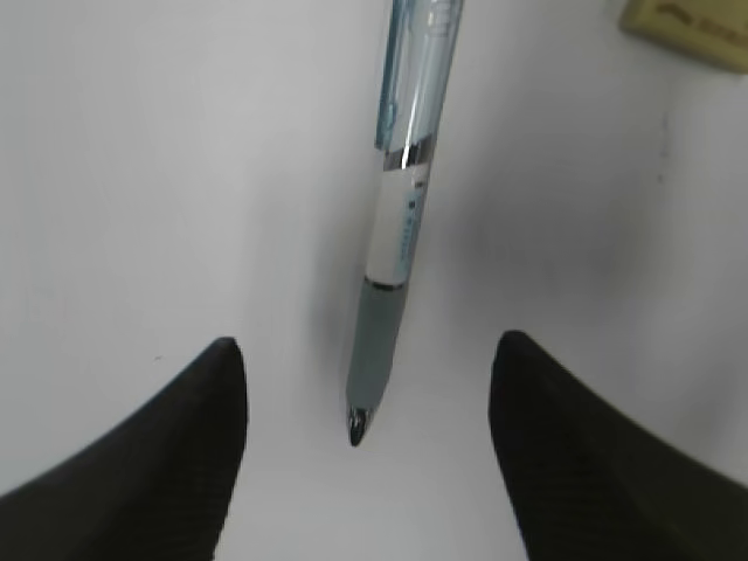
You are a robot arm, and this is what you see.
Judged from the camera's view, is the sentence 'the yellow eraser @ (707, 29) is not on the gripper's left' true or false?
True

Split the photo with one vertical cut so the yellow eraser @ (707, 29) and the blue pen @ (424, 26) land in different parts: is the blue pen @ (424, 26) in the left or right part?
Left

